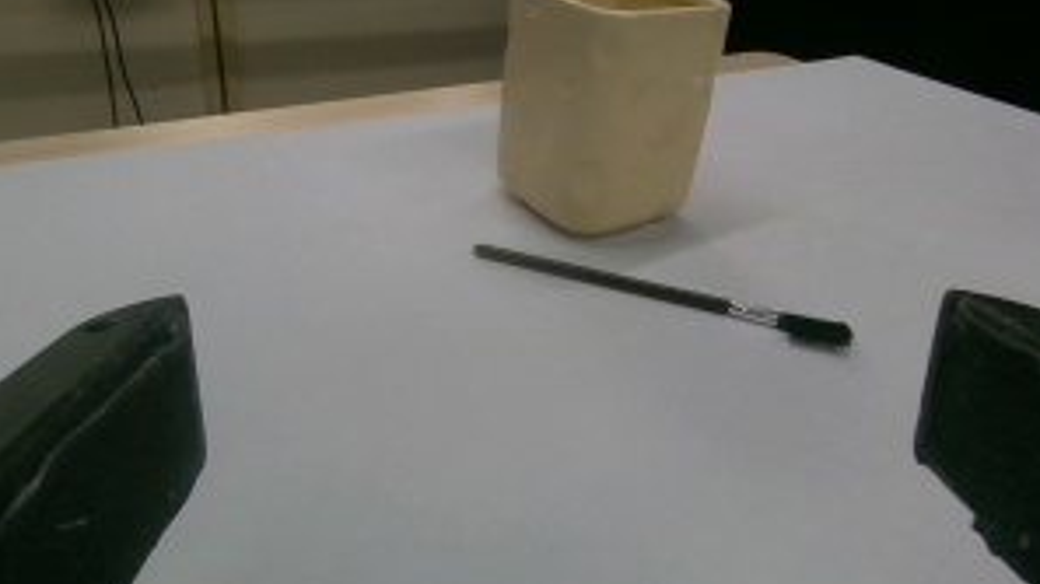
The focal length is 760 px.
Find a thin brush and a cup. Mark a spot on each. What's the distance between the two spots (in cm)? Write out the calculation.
Thin brush: at (807, 330), depth ~ 30.8 cm
Cup: at (614, 33), depth ~ 31.1 cm
Gap across the image ~ 14.4 cm
Depth gap = 31.1 - 30.8 = 0.3 cm
Straight-line distance = sqrt(gap across the image**2 + depth gap**2) = sqrt(14.4**2 + 0.3**2) = 14.4 cm
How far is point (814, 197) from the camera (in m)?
0.432
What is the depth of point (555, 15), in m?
0.326
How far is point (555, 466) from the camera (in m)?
0.238
